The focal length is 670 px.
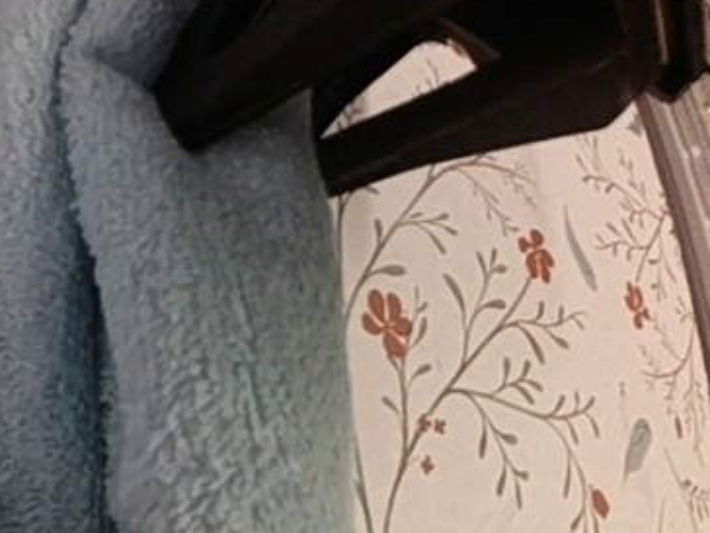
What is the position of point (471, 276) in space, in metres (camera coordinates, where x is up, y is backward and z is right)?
(-0.003, -0.180, 0.032)

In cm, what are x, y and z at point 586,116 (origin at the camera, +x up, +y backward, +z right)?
(2.9, -12.4, 4.6)

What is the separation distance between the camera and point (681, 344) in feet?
0.837

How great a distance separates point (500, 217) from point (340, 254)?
0.226 feet

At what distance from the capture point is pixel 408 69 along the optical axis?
0.663 feet

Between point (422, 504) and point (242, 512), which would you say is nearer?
point (242, 512)

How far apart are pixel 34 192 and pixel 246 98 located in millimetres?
38

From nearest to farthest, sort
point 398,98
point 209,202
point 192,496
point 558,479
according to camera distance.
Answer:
1. point 192,496
2. point 209,202
3. point 558,479
4. point 398,98

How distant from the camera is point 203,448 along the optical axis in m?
0.081

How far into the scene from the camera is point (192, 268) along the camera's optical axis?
0.299 ft

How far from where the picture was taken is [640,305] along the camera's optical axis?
0.794 feet

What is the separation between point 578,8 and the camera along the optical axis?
0.371ft

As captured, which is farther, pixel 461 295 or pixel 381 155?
pixel 461 295

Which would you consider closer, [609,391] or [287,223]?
[287,223]

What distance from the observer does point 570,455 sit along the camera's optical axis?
0.180 metres

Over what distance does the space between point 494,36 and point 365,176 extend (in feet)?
0.119

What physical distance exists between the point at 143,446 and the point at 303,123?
0.067m

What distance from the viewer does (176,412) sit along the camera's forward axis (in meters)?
0.082

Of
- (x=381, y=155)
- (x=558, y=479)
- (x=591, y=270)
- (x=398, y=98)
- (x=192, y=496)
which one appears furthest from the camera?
(x=591, y=270)

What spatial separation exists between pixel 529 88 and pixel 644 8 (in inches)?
1.07

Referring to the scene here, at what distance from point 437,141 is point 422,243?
0.182ft

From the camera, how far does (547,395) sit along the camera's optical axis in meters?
0.182

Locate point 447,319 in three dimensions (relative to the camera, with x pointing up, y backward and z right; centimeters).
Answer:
(-1.3, -16.7, 2.4)
